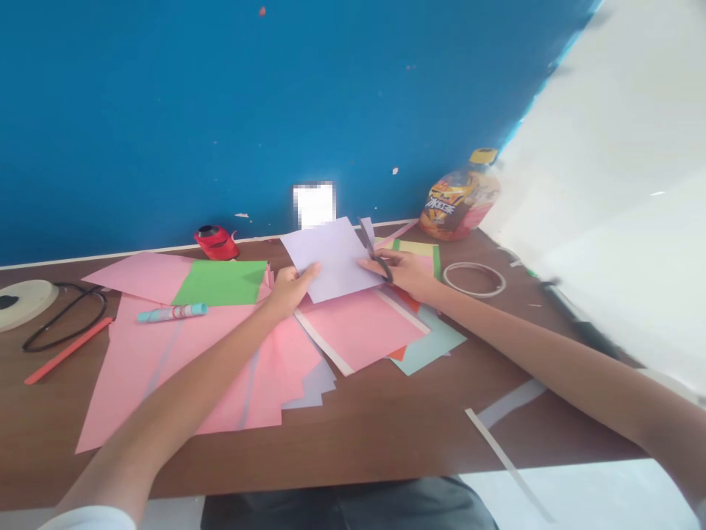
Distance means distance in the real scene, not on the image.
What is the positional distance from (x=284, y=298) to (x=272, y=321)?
47mm

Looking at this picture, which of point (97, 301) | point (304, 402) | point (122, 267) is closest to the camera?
point (304, 402)

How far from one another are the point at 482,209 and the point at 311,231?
29.8cm

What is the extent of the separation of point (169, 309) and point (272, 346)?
0.19 meters

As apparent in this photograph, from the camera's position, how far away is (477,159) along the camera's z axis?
0.39 meters

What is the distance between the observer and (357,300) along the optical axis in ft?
1.27

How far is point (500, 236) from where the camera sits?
510mm

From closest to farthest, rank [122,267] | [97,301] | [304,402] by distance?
[304,402], [97,301], [122,267]

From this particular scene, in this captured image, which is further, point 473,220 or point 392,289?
point 473,220

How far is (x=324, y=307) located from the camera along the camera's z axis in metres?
0.37

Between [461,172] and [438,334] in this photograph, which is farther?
[461,172]

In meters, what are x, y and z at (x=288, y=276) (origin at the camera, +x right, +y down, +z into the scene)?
(-0.101, 0.023, 0.347)

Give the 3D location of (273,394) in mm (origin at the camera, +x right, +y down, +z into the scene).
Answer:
(-101, 220, 280)

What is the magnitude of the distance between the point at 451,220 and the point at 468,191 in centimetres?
7.0

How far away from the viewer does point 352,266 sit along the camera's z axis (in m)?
0.38

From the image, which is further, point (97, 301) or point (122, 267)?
point (122, 267)

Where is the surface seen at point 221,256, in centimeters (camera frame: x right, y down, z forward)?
(-26.9, -2.4, 42.9)

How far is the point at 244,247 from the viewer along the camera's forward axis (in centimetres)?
48.6

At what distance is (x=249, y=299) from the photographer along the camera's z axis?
0.38m

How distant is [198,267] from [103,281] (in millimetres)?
184

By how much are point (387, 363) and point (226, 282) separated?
32.1 cm

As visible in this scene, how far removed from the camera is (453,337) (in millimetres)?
360

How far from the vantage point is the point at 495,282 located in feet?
1.45
